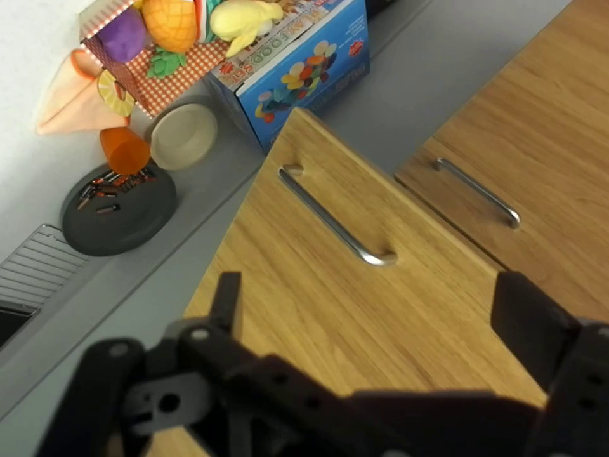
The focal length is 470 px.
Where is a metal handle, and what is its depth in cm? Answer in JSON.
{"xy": [440, 164], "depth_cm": 50.5}
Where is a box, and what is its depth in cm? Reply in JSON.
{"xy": [305, 61], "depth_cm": 80.7}
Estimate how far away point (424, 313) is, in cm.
32.0
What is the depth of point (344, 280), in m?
0.363
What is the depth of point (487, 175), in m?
0.501
